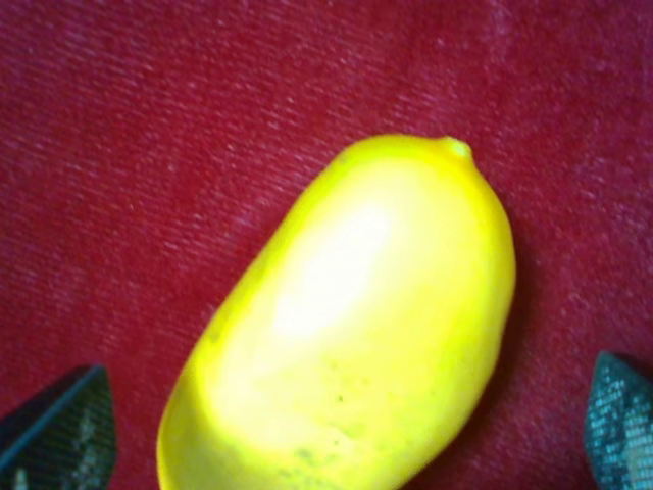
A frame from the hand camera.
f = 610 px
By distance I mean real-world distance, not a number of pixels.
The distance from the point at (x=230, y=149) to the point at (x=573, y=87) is 9.4 centimeters.
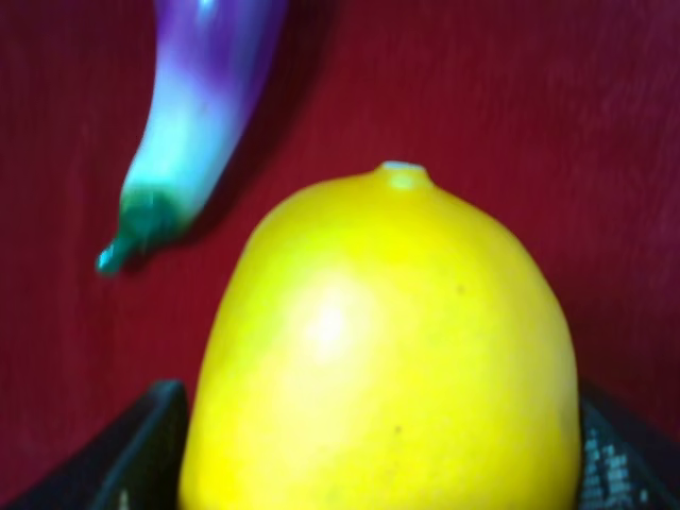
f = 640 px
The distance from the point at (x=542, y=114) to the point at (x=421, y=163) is 5.9 centimeters.
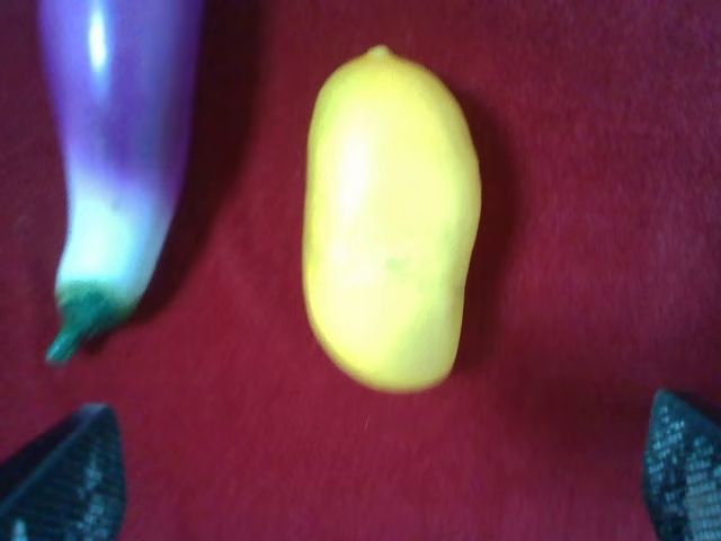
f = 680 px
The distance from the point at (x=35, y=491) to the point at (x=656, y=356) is 26.8 centimeters.
